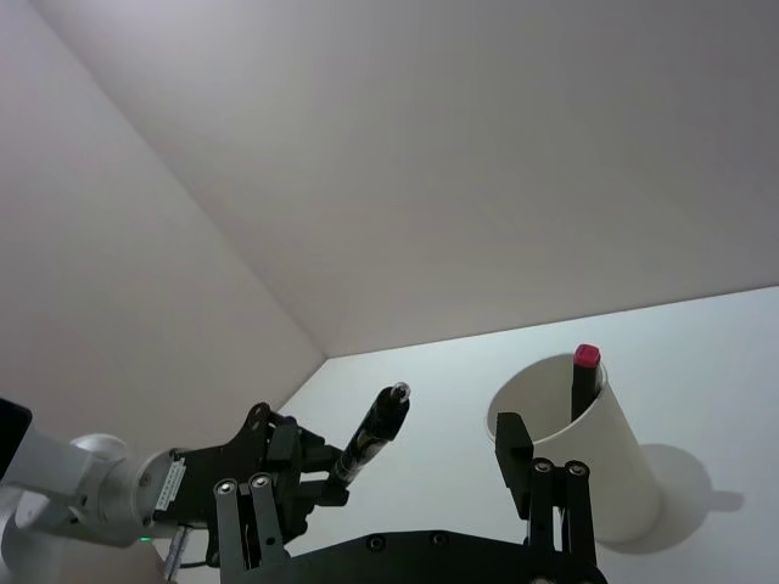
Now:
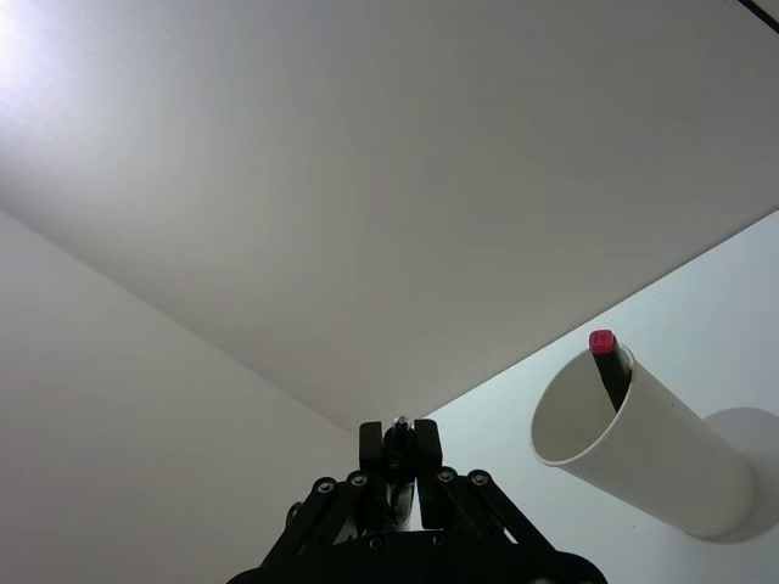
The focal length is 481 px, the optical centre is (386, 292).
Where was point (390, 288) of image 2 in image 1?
[398, 223]
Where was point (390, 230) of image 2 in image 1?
[419, 168]
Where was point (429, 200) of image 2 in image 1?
[468, 153]
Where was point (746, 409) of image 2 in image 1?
[679, 447]
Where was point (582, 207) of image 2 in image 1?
[610, 215]
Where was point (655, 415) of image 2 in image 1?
[605, 431]
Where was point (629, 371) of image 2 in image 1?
[599, 388]
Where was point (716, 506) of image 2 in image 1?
[620, 518]
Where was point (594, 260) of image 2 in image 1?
[599, 267]
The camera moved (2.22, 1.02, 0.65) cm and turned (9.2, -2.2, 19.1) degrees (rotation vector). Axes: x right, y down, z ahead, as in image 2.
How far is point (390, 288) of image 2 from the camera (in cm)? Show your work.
In image 1: (398, 223)
Lens distortion: small
With the camera's turn undone = (398, 223) rotated by (-9.2, 2.2, -19.1) degrees = (406, 296)
Shift in x = 406 − 390 = 16 px
Pixels from centre = 406 − 386 = 20 px
Depth = (focal length × move right − pixels from centre × move ahead) / shift = (481 × 2.22 − 20 × 0.65) / 16 = (1067.82 − 13) / 16 = 1054.82 / 16 = 65.9 cm
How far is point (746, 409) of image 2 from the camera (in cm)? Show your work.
In image 1: (679, 447)
Lens distortion: small
With the camera's turn undone = (679, 447) rotated by (-9.2, 2.2, -19.1) degrees = (772, 422)
Shift in x = 772 − 746 = 26 px
Pixels from centre = 772 − 386 = 386 px
Depth = (focal length × move right − pixels from centre × move ahead) / shift = (481 × 2.22 − 386 × 0.65) / 26 = (1067.82 − 250.9) / 26 = 816.92 / 26 = 31.4 cm
